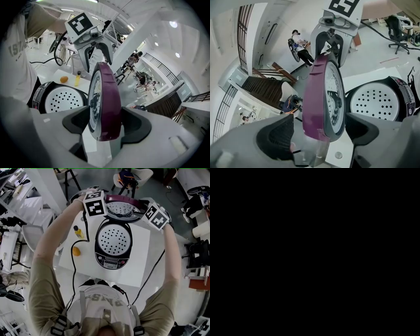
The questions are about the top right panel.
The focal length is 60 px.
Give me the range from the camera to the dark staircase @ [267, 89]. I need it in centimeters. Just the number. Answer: 281.8
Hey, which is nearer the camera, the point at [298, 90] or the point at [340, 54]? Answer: point at [340, 54]
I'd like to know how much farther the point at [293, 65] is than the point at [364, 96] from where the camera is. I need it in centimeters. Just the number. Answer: 334.2
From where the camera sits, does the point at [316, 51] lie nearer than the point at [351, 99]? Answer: yes
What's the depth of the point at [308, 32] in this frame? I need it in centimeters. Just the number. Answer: 206.6
